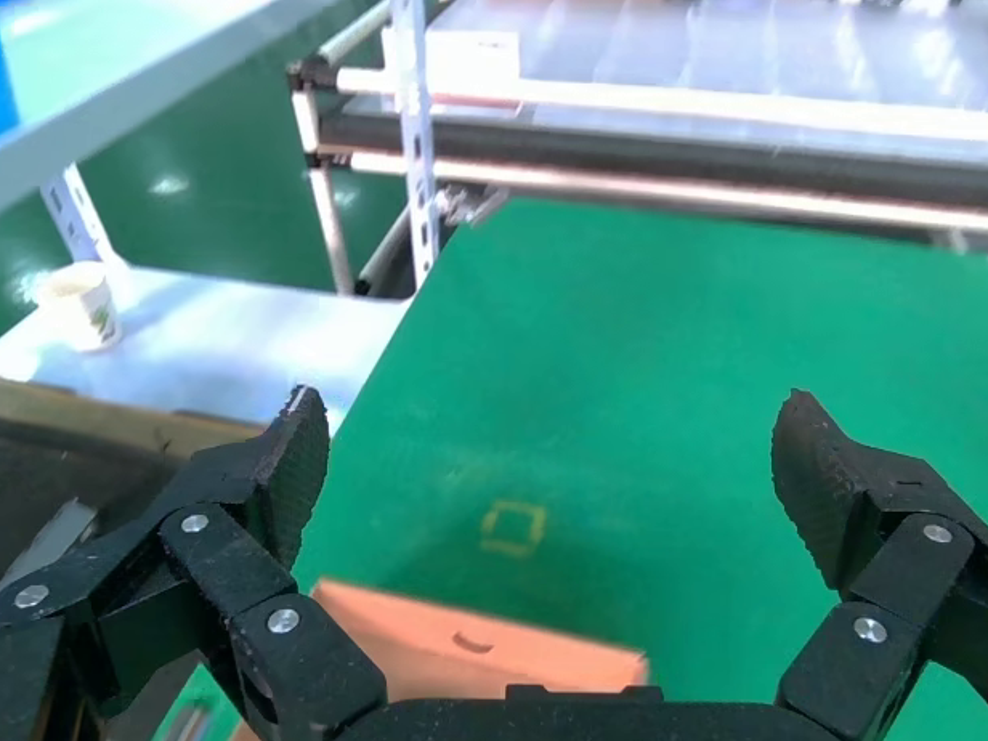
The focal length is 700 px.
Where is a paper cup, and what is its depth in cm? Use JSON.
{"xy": [72, 294], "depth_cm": 74.6}
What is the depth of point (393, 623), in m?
0.37
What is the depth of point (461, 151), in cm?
98.3
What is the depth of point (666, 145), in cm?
92.8
